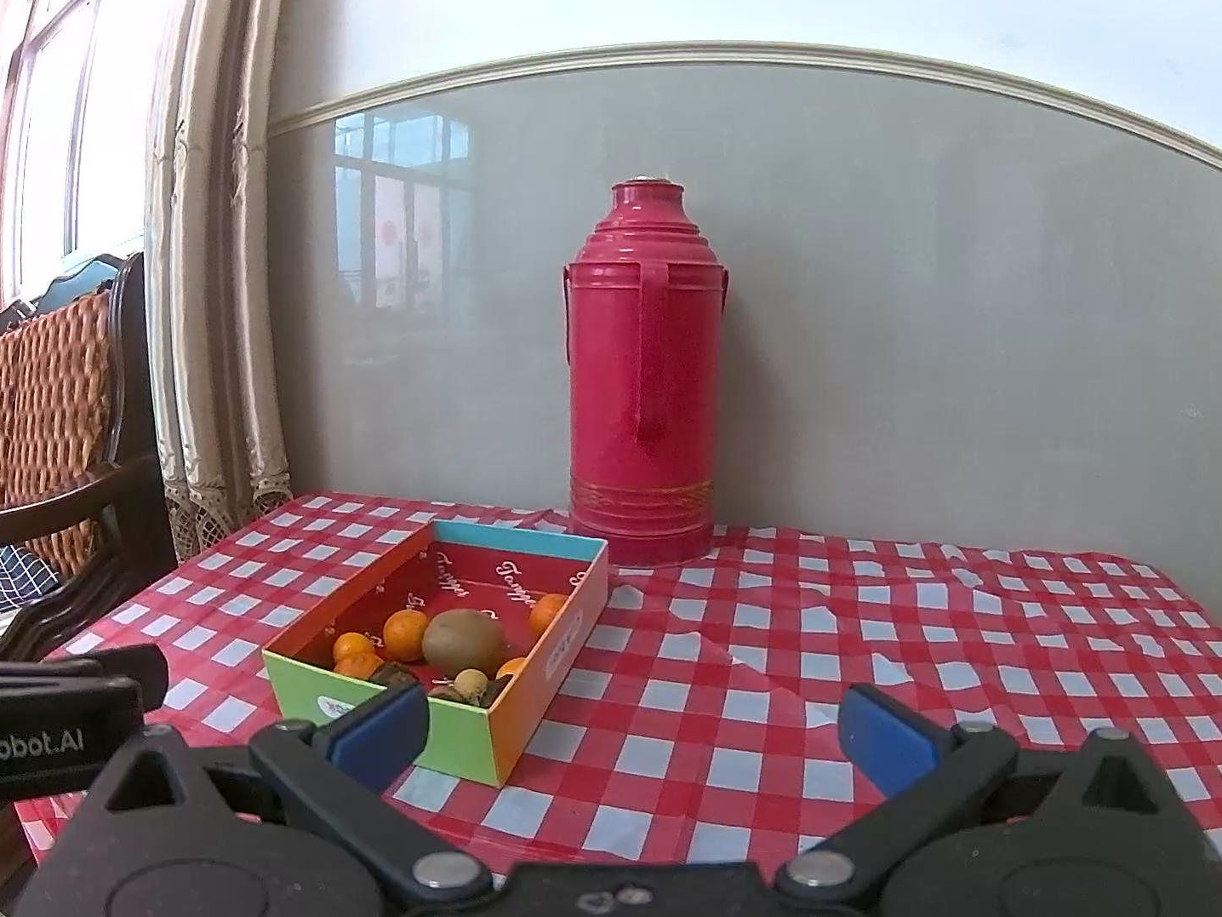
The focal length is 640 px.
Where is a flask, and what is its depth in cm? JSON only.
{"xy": [644, 370], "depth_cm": 51.9}
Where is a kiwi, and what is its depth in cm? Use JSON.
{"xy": [463, 639], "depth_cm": 41.1}
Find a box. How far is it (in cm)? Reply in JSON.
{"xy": [516, 702], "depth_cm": 34.6}
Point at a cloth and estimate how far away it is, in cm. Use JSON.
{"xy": [908, 643], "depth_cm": 47.6}
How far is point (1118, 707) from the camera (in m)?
0.373
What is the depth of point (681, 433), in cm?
56.7
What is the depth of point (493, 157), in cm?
63.4
